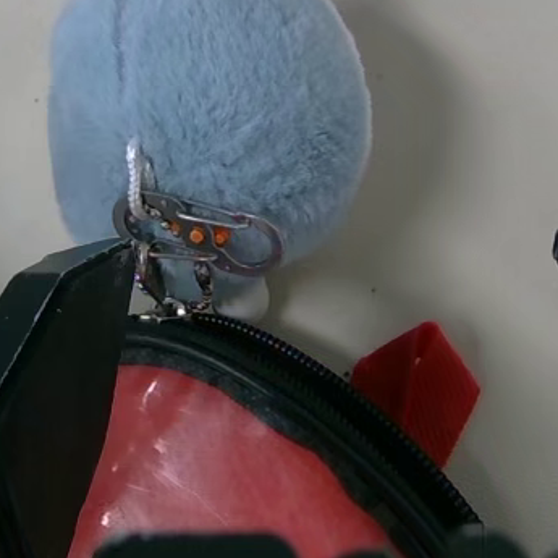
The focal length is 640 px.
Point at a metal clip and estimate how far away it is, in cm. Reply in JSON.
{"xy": [198, 228], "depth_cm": 11.8}
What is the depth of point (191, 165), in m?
0.116
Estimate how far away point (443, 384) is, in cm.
13.1
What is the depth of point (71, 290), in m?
0.075
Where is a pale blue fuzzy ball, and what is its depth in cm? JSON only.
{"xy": [207, 131], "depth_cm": 11.5}
